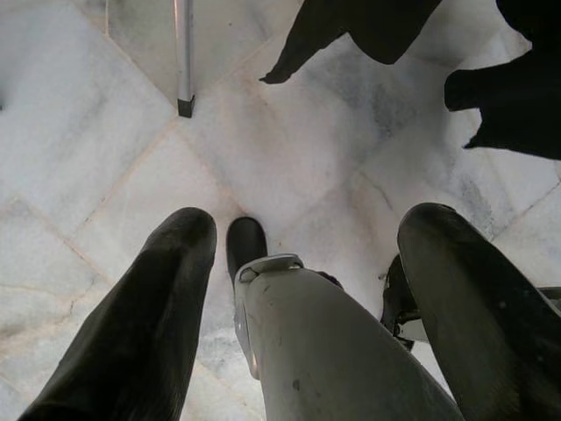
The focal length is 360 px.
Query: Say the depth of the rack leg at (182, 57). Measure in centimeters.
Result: around 50.6cm
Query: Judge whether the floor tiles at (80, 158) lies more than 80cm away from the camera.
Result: no
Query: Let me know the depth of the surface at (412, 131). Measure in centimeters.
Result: around 66.3cm
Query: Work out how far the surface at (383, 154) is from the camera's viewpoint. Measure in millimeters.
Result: around 658mm
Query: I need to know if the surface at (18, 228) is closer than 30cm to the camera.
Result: no
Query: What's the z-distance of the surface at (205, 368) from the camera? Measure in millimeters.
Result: around 642mm
